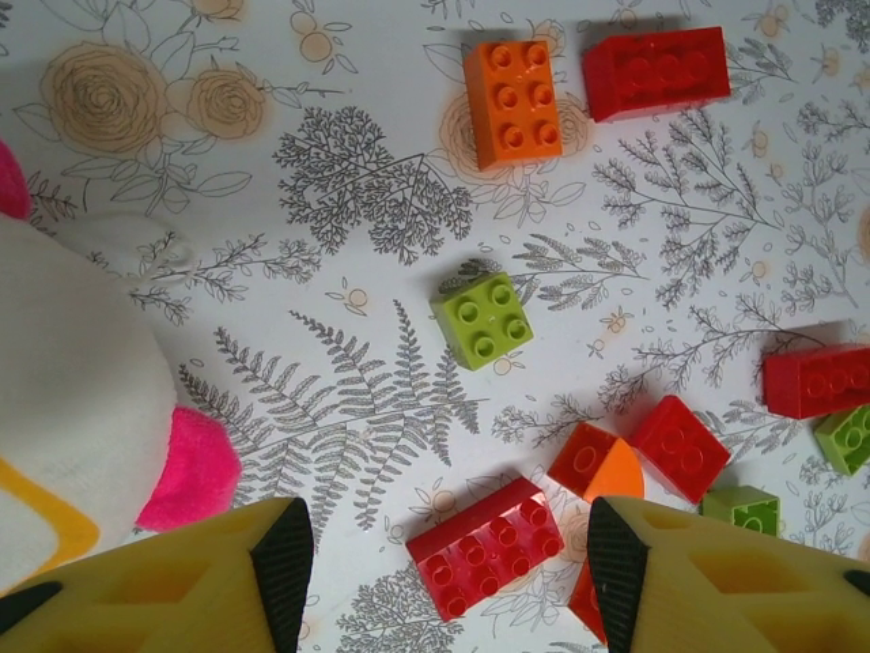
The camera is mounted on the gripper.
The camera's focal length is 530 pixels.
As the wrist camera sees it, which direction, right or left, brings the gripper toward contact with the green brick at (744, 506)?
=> Right.
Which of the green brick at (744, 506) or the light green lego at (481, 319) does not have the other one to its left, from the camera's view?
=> The light green lego.
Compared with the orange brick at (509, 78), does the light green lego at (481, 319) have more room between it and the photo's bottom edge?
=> No.
